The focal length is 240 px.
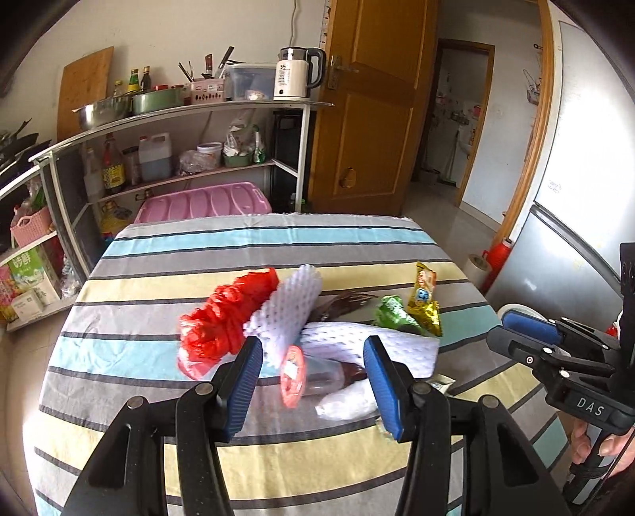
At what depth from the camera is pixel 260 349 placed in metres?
0.112

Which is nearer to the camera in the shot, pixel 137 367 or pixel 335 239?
pixel 137 367

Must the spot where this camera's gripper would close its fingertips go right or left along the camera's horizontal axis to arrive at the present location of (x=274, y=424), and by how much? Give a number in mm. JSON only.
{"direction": "left", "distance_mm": 31}

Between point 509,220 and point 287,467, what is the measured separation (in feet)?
4.576

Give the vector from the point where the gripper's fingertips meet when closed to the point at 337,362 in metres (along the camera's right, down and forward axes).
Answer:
(0.019, 0.035, 0.062)

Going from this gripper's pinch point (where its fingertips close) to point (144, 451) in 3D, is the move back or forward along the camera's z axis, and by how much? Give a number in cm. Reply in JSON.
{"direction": "back", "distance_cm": 8.7}

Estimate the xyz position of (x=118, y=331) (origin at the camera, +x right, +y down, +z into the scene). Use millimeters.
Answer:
(-212, 58, 196)

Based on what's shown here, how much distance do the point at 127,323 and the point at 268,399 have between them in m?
0.176

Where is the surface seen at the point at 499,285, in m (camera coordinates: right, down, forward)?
(0.653, 0.028, 0.680)

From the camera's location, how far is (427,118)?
2.256 metres

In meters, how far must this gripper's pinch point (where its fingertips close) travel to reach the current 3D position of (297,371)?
0.047

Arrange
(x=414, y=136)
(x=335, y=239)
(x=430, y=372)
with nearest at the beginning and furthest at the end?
(x=430, y=372), (x=335, y=239), (x=414, y=136)

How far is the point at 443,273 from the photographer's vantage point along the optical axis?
0.341 m

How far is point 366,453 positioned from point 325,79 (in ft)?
4.017

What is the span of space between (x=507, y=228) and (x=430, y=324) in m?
1.213

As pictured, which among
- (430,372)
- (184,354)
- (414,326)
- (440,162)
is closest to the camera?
(430,372)

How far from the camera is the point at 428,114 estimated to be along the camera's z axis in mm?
2219

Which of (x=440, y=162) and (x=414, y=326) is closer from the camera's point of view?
(x=414, y=326)

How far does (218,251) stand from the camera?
323mm

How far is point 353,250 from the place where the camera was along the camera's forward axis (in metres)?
0.359

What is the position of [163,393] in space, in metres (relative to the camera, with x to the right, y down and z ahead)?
(-0.129, 0.099, 0.162)

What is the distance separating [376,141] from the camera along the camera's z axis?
3.856ft

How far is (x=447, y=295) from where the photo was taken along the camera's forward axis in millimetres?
302

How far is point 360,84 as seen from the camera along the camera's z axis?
894 mm

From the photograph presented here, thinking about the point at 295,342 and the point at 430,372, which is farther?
the point at 295,342

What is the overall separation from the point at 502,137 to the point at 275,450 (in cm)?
268.6

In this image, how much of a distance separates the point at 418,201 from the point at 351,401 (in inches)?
91.81
